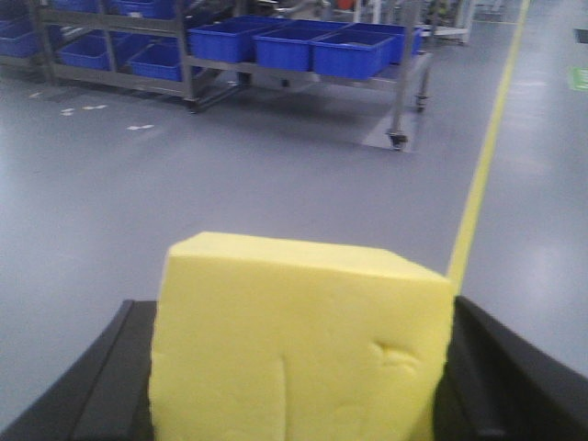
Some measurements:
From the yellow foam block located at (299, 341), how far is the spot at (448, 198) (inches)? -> approx. 86.3 inches
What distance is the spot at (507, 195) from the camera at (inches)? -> approx. 85.5 inches
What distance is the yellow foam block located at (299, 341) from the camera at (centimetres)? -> approx. 8.7 centimetres
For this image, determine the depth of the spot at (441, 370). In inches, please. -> approx. 3.6 inches
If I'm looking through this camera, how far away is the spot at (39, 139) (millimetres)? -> approx. 2803 millimetres
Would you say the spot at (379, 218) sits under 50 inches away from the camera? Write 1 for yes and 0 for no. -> 0
